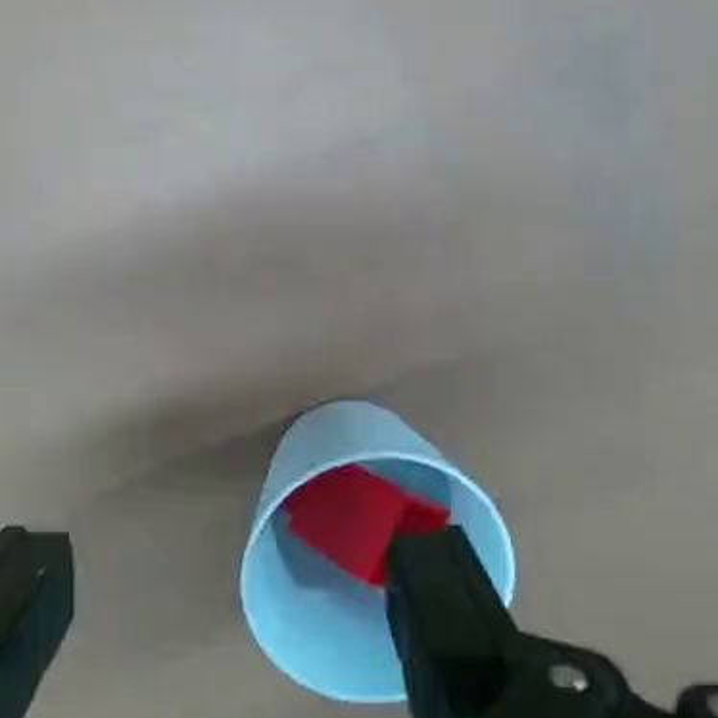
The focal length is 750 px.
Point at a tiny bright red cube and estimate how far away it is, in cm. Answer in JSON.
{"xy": [356, 519], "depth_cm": 23.4}
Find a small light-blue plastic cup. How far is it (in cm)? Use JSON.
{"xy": [325, 644], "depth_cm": 23.0}
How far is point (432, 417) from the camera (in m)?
0.28
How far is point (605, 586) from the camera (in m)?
0.30
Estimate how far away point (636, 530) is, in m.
0.30
